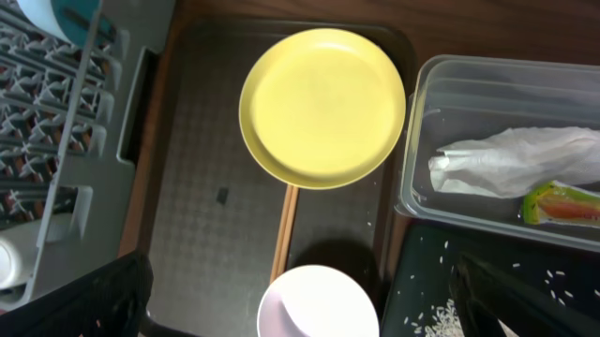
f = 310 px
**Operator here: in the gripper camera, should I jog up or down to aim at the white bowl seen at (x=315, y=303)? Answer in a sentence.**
It's down.

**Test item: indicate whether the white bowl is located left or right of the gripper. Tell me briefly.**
My answer: right.

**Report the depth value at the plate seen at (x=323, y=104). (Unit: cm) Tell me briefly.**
Approximately 36.0cm.

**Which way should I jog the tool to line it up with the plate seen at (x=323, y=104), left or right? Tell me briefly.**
Going by the photo, right.

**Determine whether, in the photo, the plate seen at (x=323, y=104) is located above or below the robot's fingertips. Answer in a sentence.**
The plate seen at (x=323, y=104) appears above the robot's fingertips in the photo.

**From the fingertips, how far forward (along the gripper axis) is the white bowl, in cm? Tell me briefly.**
Estimated 17.3cm.

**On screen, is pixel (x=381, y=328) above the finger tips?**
No.

